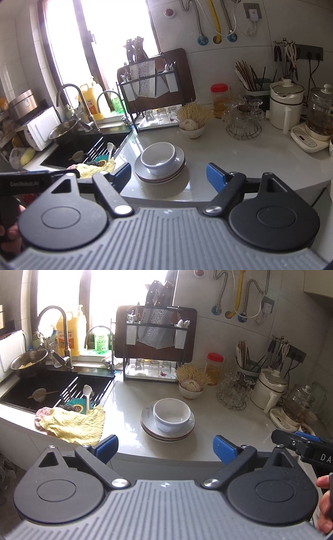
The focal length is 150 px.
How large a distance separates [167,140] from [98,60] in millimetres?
818

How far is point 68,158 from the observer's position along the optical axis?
107.1cm

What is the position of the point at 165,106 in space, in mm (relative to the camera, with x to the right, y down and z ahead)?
(-14, -116, 832)

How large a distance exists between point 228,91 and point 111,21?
885 millimetres

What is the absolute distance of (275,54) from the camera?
574 millimetres

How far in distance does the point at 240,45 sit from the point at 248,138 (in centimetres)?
48.0

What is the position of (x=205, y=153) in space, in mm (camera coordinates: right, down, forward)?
(144, 101, 584)

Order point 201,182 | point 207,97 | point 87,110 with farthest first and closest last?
point 87,110
point 207,97
point 201,182

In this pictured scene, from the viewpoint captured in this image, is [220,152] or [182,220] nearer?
[182,220]

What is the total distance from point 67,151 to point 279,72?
62.59 inches

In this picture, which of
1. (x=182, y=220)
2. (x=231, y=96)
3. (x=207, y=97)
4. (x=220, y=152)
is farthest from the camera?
(x=207, y=97)

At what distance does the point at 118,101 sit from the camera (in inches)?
40.45

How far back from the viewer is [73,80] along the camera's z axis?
1.153 metres

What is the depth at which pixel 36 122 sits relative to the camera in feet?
2.930

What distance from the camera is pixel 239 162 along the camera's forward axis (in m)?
0.493

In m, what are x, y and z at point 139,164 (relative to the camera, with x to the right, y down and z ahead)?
(-0.105, 0.133, 0.537)

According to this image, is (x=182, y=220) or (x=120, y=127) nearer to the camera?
(x=182, y=220)

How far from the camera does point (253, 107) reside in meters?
0.572

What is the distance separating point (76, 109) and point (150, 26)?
2.998ft

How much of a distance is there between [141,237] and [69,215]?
0.031 meters

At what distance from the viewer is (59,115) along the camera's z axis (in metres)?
1.132

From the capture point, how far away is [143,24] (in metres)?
0.774

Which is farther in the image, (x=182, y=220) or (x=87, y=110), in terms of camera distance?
(x=87, y=110)
